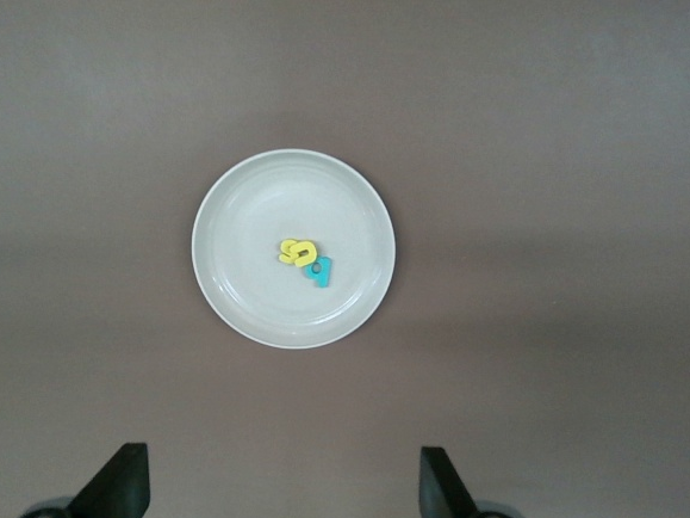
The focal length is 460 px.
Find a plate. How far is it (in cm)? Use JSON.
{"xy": [280, 196], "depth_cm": 45.5}
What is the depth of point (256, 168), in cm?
44.1
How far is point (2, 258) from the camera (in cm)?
49.0
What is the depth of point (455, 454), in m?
0.535
